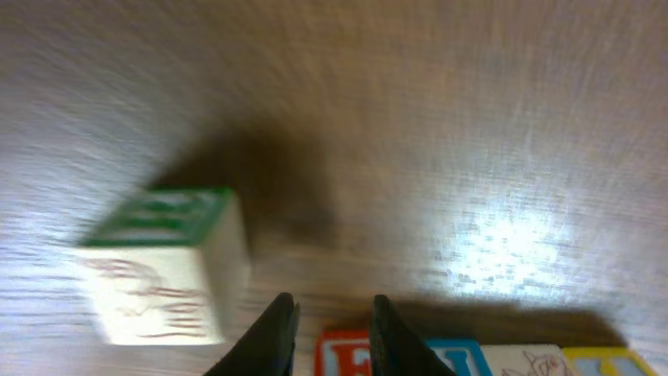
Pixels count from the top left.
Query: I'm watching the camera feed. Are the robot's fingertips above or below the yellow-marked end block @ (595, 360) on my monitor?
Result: The robot's fingertips appear above the yellow-marked end block @ (595, 360) in the 2D image.
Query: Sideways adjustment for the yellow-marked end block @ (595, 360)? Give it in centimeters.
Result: It comes to 10 centimeters right.
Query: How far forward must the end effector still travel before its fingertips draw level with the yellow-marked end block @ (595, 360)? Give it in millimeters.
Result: 15 millimeters.
